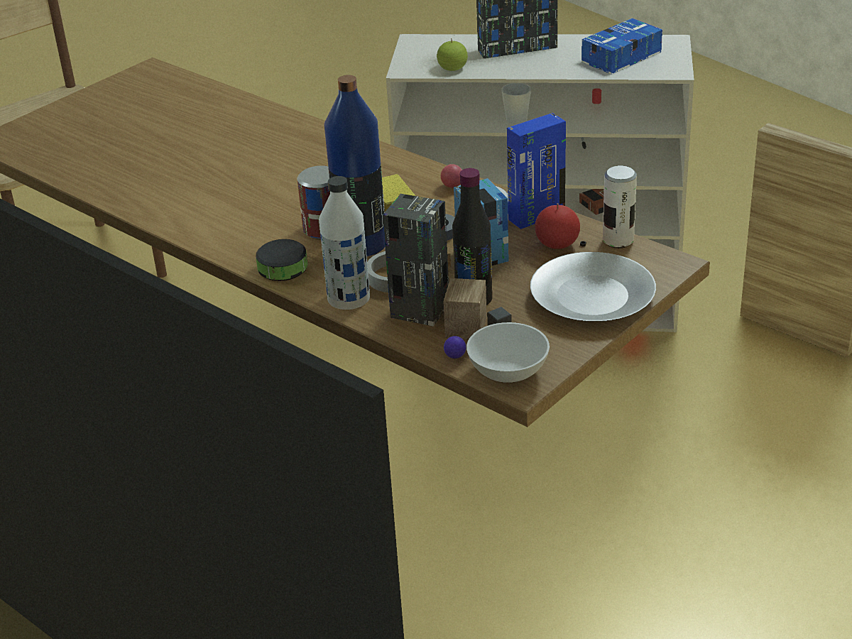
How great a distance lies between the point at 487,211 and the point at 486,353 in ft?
0.911

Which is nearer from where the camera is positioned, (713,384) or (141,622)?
(141,622)

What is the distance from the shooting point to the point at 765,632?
2.791m

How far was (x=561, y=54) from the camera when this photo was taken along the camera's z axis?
3383 millimetres

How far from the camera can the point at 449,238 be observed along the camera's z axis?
241.6cm

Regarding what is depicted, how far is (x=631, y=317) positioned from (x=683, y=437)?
45.86 inches

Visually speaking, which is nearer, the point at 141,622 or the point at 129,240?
the point at 141,622

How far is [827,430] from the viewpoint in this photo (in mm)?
3291

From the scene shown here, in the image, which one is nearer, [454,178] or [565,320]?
[565,320]

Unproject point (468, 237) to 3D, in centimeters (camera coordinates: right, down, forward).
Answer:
(6.7, -12.7, 216.7)

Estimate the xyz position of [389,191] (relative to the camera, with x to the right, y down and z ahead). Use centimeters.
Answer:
(-6.5, -23.0, 250.2)

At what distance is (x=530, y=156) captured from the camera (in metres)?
2.364

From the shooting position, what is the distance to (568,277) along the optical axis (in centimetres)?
229.2

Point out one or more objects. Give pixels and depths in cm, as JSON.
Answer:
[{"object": "bottle", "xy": [343, 248], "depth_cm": 219.1}, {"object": "can", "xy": [281, 260], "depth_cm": 232.4}]

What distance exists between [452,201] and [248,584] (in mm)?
792

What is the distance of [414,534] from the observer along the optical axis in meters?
3.069

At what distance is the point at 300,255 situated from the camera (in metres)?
2.333

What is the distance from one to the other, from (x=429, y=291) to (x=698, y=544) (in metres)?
1.145
